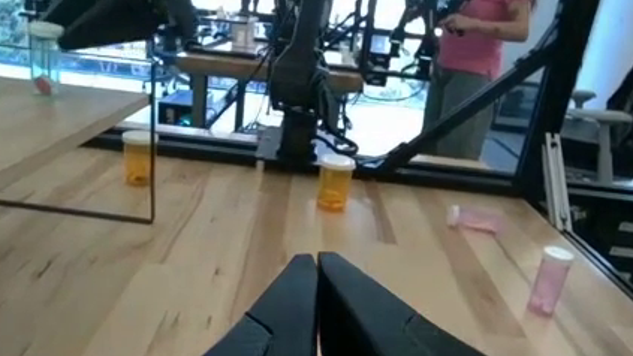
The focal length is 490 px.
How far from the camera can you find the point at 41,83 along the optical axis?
41.2cm

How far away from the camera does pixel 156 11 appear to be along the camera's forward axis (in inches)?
15.98

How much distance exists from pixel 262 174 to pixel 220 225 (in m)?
0.20

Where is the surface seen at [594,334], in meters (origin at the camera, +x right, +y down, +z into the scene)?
(0.248, 0.141, 0.455)

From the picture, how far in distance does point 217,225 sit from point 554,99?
520 mm

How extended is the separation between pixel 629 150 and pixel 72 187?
2385 mm

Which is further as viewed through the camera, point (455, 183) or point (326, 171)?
point (455, 183)

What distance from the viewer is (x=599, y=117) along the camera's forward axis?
7.283 feet

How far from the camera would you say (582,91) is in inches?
105.78

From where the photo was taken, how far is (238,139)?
81.5cm

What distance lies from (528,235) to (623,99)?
7.008 ft

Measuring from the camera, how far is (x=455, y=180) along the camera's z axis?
2.567 ft

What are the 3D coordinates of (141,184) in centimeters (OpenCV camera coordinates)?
(-23.6, 0.9, 63.2)

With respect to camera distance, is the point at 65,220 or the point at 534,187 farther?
the point at 534,187

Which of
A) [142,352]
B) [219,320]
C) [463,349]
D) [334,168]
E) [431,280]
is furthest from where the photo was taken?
[334,168]

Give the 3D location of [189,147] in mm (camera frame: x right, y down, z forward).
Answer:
(-204, -49, 759)

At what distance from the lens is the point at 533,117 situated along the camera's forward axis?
29.69 inches

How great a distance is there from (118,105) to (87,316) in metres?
0.18

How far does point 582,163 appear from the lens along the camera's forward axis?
90.86 inches

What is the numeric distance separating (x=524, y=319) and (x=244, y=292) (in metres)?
0.26

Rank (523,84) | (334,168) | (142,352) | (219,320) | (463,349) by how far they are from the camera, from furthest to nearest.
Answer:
(523,84), (334,168), (219,320), (142,352), (463,349)

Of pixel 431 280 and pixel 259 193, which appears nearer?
pixel 431 280

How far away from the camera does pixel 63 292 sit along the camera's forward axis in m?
0.39
